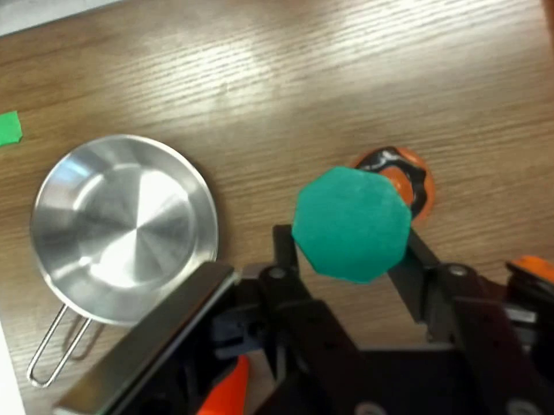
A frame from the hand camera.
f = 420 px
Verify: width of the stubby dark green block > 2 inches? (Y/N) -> N
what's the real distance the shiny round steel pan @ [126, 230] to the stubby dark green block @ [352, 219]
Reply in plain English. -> ~8.9 inches
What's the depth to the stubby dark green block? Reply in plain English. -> Around 5.8 inches.
